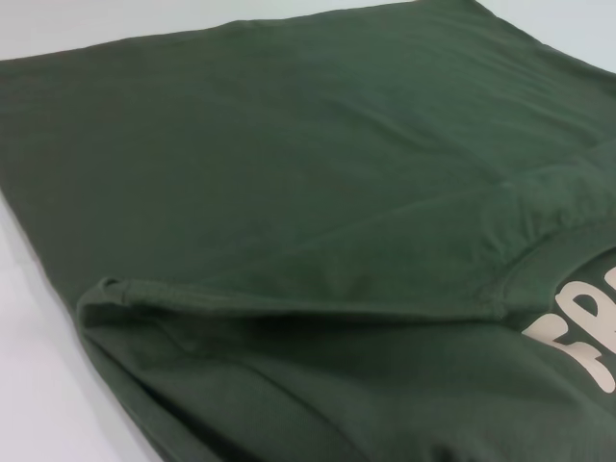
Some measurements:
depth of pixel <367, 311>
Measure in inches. Estimated at 10.3 inches.
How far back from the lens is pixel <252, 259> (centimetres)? Pixel <252, 259> sits about 29.1 centimetres away.
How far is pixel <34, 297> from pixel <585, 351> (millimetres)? Around 248 millimetres.
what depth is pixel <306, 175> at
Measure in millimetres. The camera is 350 millimetres from pixel <306, 175>.
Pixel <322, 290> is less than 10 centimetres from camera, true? nope
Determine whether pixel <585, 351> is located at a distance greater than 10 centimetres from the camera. yep
